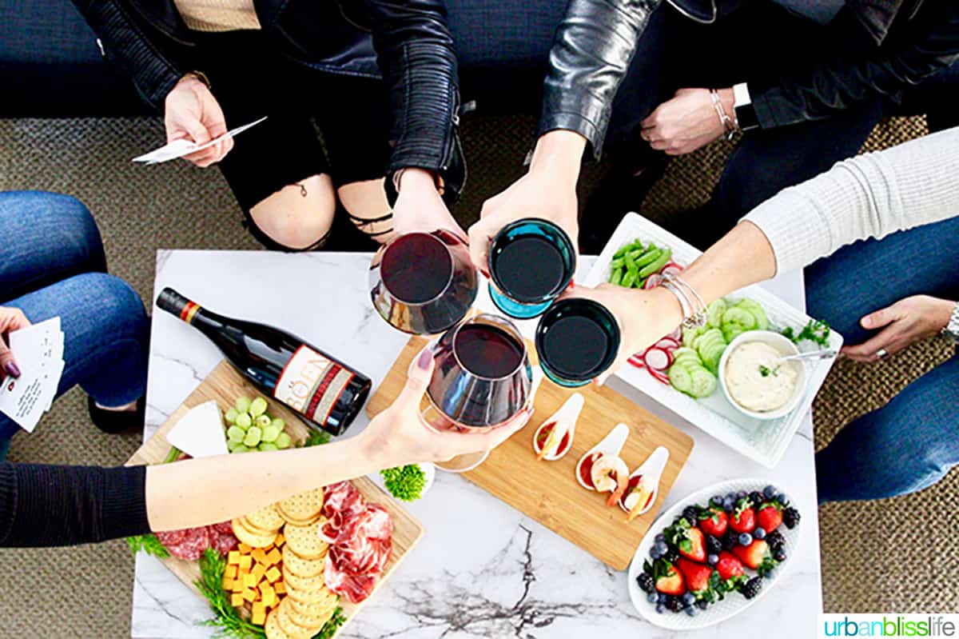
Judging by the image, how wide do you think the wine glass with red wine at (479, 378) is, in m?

approximately 0.10 m

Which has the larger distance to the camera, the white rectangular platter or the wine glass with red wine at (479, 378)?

the white rectangular platter

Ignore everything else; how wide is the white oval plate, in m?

approximately 0.15 m

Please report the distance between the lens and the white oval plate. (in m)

approximately 1.58 m

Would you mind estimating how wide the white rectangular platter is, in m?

approximately 0.19 m

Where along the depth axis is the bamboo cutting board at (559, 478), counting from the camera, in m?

approximately 1.61 m

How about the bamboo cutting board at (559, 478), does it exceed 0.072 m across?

yes

